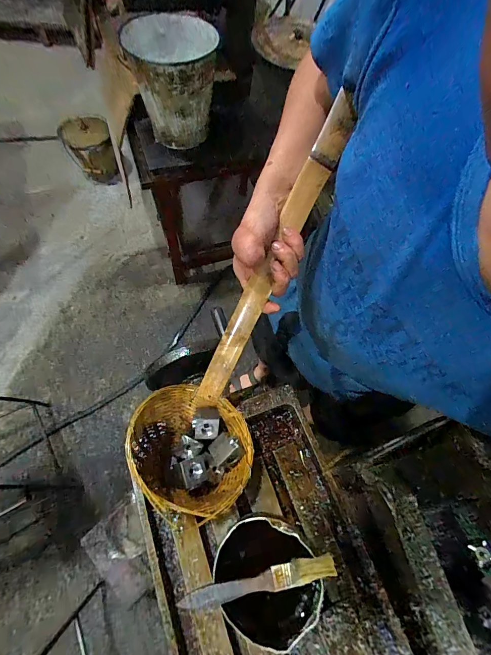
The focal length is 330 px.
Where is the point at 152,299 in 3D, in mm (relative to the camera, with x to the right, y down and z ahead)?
(-418, -124, 1466)

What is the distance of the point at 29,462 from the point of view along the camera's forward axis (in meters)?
1.144

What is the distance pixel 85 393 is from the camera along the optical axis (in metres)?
1.297

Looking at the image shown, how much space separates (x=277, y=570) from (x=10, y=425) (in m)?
1.254

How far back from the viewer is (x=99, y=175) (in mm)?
1685

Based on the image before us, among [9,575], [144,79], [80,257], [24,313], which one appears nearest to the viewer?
[144,79]

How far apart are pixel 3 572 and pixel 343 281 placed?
1.409m

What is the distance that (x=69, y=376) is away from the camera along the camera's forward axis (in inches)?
51.93

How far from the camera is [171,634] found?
13.47 inches

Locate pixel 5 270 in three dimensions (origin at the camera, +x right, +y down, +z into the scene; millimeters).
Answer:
(-1114, -264, 1508)

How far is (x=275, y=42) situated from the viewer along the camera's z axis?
0.885 m

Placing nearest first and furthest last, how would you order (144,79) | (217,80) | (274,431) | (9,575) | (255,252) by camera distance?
(255,252) < (274,431) < (144,79) < (217,80) < (9,575)

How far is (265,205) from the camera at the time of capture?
34.5cm

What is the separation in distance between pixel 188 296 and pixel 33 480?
910mm

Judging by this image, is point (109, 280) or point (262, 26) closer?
point (262, 26)

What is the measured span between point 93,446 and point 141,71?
1167 millimetres

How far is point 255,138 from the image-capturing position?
3.812ft

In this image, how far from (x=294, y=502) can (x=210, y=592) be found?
0.136 m

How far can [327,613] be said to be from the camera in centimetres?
33.6

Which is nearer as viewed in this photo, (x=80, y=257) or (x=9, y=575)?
(x=9, y=575)

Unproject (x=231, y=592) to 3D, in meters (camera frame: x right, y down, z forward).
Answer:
(-0.014, 0.255, 0.315)

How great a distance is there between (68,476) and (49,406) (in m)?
0.267

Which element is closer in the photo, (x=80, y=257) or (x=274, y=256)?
(x=274, y=256)
